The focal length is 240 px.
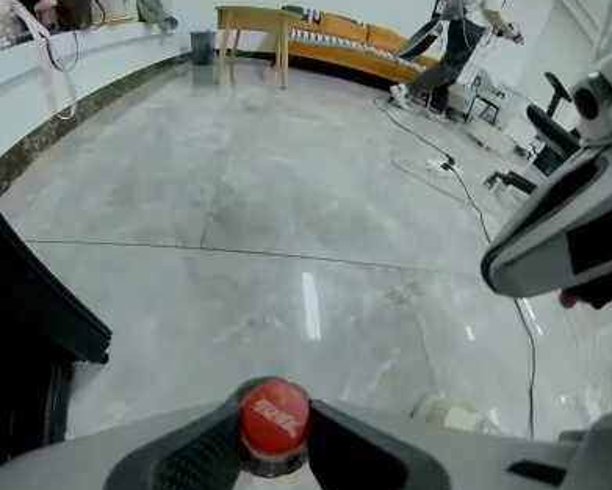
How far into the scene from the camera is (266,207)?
536mm

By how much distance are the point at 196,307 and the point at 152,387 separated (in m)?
0.135

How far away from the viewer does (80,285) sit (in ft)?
0.976

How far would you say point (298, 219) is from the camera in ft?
1.740

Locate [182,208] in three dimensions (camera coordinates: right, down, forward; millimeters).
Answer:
(-265, -85, 476)

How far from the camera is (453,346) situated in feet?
1.311

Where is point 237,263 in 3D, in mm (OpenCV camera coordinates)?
(-122, 32, 408)

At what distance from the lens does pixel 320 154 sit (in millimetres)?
805

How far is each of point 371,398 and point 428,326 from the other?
0.193 metres

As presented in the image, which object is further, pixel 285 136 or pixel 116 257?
pixel 285 136

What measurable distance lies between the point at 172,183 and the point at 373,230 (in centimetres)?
49.9

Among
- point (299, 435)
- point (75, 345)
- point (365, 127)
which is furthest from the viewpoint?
point (365, 127)

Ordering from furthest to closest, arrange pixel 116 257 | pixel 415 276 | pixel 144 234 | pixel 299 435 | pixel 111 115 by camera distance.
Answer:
pixel 111 115 → pixel 415 276 → pixel 144 234 → pixel 116 257 → pixel 299 435

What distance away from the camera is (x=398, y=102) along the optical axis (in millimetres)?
1908

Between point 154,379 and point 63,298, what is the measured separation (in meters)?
0.160

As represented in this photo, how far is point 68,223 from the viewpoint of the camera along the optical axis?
37.9 centimetres

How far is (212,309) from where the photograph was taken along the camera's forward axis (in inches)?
13.25

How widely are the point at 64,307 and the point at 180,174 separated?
1.571ft

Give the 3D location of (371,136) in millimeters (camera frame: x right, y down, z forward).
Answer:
(310, -509, 1089)

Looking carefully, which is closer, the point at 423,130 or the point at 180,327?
the point at 180,327

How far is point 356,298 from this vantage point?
419 millimetres

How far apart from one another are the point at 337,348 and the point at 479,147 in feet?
7.968

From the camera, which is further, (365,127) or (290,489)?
(365,127)
